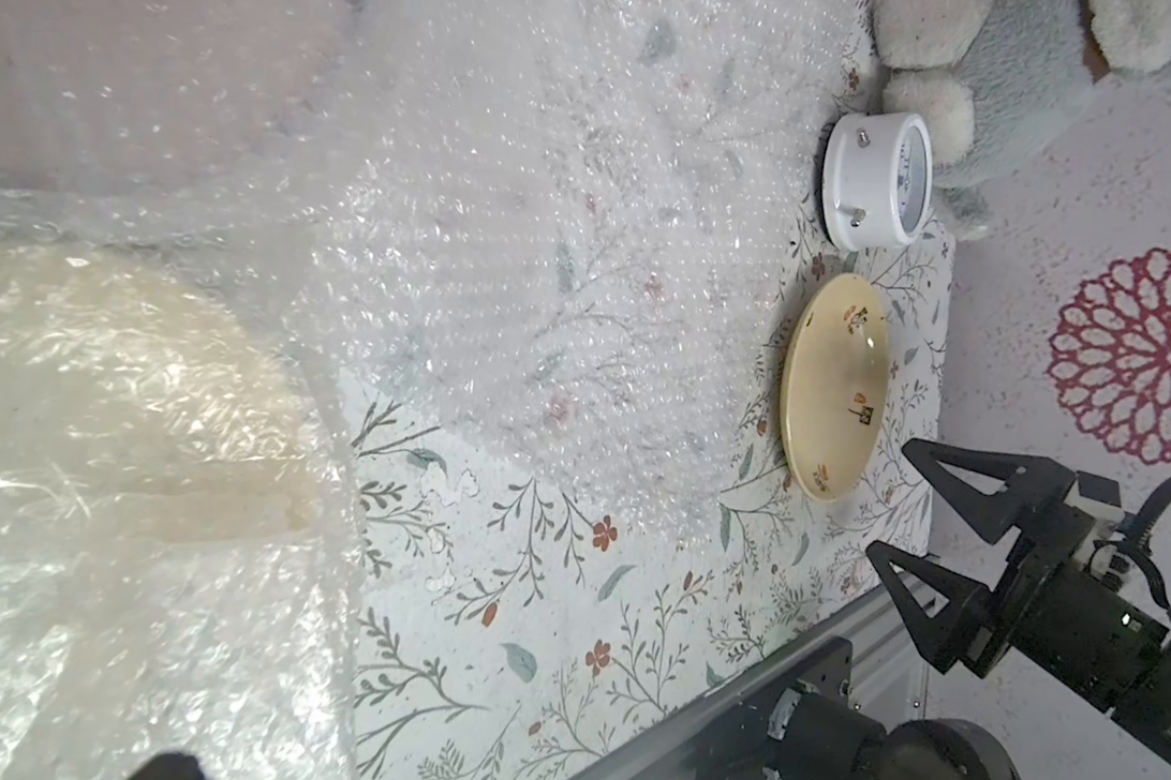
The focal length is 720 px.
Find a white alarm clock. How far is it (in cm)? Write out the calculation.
Position in the image: (878, 153)
Edge pixels: (876, 116), (876, 245)
Apparent size = 245 - 116 = 129 px
Actual size ~ 7.9 cm
Distance from the camera = focal length * actual size / apparent size = 720 * 7.9 / 129 = 44.1 cm
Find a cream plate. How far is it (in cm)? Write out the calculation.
Position in the image: (835, 372)
Edge pixels: (818, 500), (850, 274)
Apparent size = sqrt((850 - 818)**2 + (500 - 274)**2) = 228 px
Actual size ~ 14.8 cm
Distance from the camera = focal length * actual size / apparent size = 720 * 14.8 / 228 = 46.7 cm
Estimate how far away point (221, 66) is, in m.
0.216
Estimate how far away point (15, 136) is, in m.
0.184
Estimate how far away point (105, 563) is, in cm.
18.5
